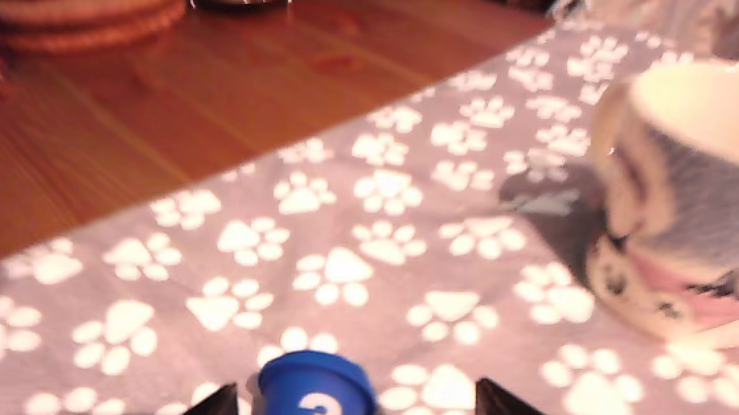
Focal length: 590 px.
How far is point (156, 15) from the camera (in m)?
0.459
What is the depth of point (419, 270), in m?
0.250
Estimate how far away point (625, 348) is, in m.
0.219
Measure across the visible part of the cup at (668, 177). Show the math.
Real size ~ 10.3 cm
Edges: (668, 62), (668, 340)
Size in the image = 340 - 62 = 278 px
